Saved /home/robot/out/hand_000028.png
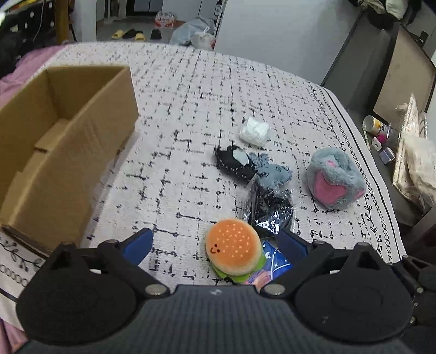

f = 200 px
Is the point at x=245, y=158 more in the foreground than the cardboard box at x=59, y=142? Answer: no
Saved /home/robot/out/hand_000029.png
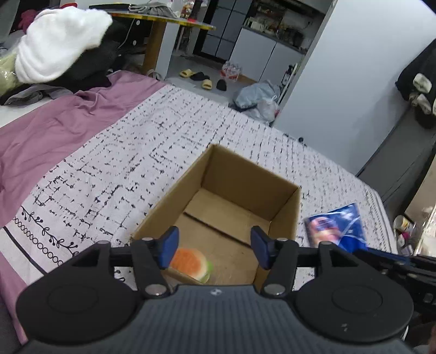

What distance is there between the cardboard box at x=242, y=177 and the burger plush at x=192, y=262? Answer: about 15.6cm
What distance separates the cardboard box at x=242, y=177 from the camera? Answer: about 32.0cm
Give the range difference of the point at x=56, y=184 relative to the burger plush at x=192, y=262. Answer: about 4.5cm
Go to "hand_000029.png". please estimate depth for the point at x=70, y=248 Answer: about 21.9cm
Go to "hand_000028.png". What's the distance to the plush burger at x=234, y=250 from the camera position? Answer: about 17.0cm
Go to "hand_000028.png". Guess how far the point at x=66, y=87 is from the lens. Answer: about 20.1cm
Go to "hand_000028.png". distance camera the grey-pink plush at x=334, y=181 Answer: about 23.7cm
